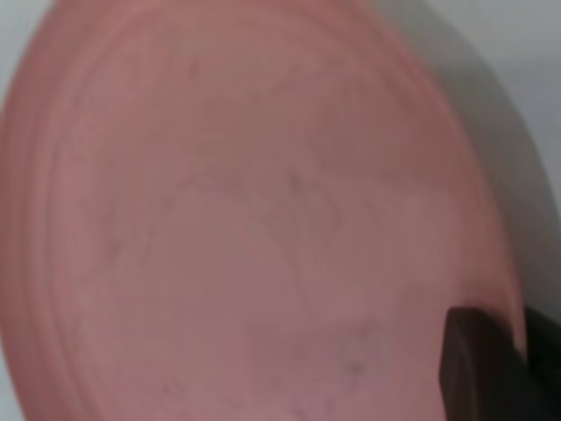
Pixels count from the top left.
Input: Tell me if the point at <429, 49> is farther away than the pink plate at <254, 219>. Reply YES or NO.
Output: NO
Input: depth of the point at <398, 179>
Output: 0.131 meters
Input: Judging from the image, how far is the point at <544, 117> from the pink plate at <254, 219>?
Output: 0.079 meters
